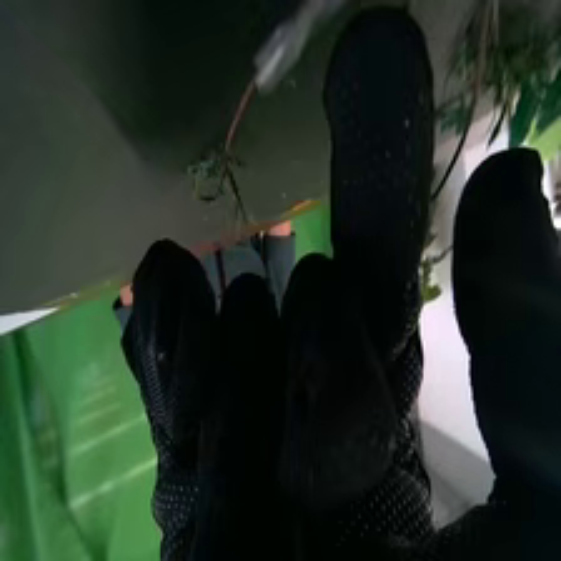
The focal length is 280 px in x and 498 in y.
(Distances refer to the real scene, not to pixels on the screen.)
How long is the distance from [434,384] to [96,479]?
8.920 ft

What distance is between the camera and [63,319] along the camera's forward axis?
3.877 ft

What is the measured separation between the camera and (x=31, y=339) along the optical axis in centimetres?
115.6

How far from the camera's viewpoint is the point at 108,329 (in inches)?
48.32

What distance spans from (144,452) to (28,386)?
0.473m

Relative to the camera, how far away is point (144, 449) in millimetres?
1284

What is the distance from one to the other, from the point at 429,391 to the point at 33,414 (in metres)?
2.969

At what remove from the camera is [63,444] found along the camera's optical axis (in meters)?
1.194

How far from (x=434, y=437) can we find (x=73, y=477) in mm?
2921

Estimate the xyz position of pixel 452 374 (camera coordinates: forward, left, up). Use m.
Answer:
(2.544, -1.527, -0.487)

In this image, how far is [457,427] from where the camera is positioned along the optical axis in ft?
8.463

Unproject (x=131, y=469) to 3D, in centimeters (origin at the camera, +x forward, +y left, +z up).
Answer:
(126.8, 68.5, -48.5)

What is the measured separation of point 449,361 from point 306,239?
1853mm

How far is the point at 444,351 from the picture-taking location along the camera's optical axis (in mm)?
2579

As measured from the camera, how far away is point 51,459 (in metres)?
1.183

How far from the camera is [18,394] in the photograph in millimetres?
1147

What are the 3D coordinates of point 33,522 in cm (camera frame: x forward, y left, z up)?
(117.0, 103.7, -57.0)

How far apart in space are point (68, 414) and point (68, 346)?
0.164 metres
